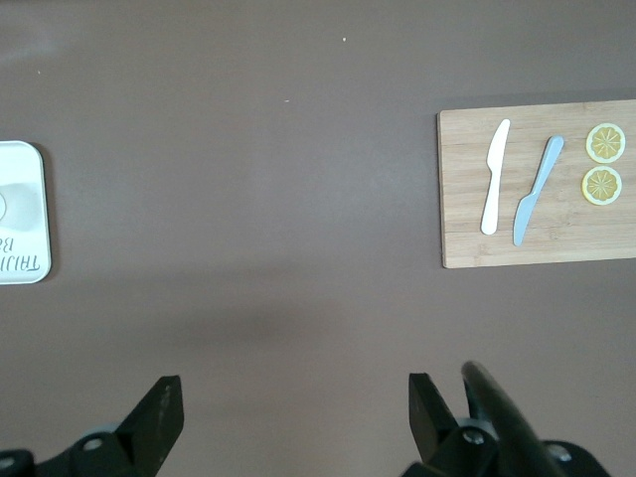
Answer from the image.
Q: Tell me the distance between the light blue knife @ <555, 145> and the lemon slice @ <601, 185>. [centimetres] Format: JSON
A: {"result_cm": 9.4}
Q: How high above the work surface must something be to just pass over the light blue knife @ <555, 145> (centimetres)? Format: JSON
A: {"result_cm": 1.5}
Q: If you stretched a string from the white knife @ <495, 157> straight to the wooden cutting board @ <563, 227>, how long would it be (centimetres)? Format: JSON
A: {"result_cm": 15.0}
